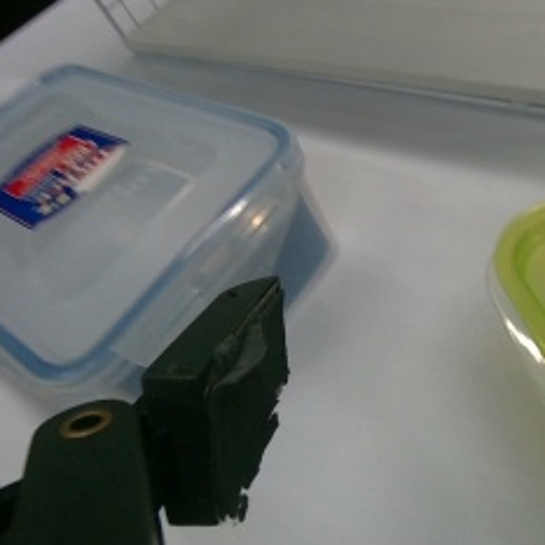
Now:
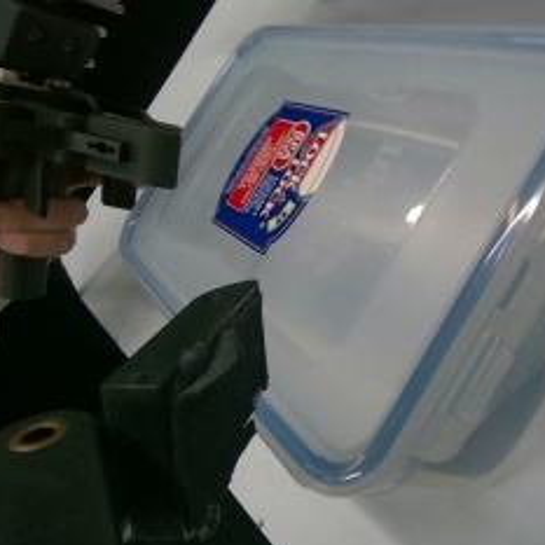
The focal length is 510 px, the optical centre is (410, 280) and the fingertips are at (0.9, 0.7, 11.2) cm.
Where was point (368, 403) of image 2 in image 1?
[94, 327]
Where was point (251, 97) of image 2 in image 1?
[47, 115]
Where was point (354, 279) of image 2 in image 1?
[104, 251]
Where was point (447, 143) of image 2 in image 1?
[191, 171]
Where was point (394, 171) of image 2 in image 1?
[151, 184]
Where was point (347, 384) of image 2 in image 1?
[80, 317]
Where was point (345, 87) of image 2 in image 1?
[129, 124]
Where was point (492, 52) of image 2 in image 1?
[233, 122]
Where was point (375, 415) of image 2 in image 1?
[96, 336]
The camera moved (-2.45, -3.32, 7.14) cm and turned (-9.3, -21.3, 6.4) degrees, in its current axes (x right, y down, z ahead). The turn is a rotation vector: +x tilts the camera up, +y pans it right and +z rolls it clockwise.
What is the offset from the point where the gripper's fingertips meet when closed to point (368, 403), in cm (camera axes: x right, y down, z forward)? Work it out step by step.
Same point in image 1: (94, 327)
Lens distortion: small
With the camera's turn undone = (94, 327) rotated by (9.3, 21.3, -6.4) degrees = (318, 263)
Parallax in y = 263 − 403 = -140 px
Pixels from centre = 263 − 280 = -17 px
Depth = (focal length × move down − pixels from centre × move ahead) ÷ parallax = (510 × (-3.32) − (-17) × 7.14) ÷ (-140) = (-1693.2 − (-121.38)) ÷ (-140) = -1571.82 ÷ (-140) = 11.2 cm
Right of the camera = (x − centre x) × depth ÷ focal length = (368 − 410) × 11.2 ÷ 510 = -0.9 cm
Down from the camera = (y − centre y) × depth ÷ focal length = (403 − 280) × 11.2 ÷ 510 = 2.7 cm
Offset = (right, down, depth) − fingertips = (-0.9, 2.7, 11.2) − (0.9, 0.7, 11.2) = (-1.8, 2.0, 0.0) cm
Between the fingers? no
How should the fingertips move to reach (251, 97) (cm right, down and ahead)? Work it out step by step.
Same point in image 1: (47, 115)
Lens distortion: small
With the camera's turn undone = (47, 115) rotated by (9.3, 21.3, -6.4) degrees = (252, 83)
Parallax in y = 83 − 97 = -14 px
Pixels from centre = 83 − 280 = -197 px
Depth = (focal length × move down − pixels from centre × move ahead) ÷ parallax = (510 × (-3.32) − (-197) × 7.14) ÷ (-14) = (-1693.2 − (-1406.58)) ÷ (-14) = -286.62 ÷ (-14) = 20.5 cm
Right of the camera = (x − centre x) × depth ÷ focal length = (251 − 410) × 20.5 ÷ 510 = -6.4 cm
Down from the camera = (y − centre y) × depth ÷ focal length = (97 − 280) × 20.5 ÷ 510 = -7.4 cm
Offset = (right, down, depth) − fingertips = (-6.4, -7.4, 20.5) − (0.9, 0.7, 11.2) = (-7.3, -8.1, 9.3) cm
Between the fingers? no
